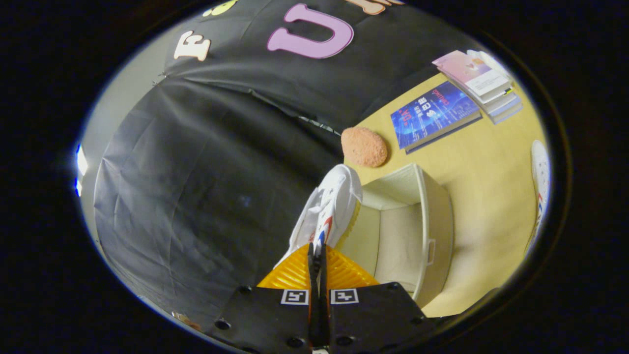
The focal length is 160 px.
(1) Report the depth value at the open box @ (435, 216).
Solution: ~168 mm
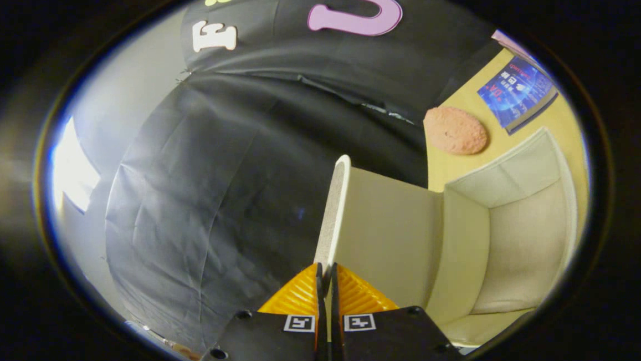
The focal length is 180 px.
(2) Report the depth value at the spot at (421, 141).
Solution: ~691 mm
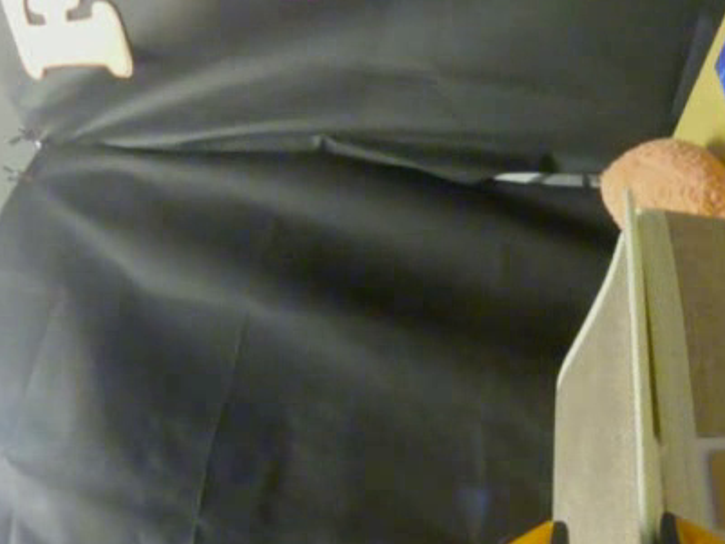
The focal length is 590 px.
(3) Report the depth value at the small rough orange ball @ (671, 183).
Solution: ~462 mm
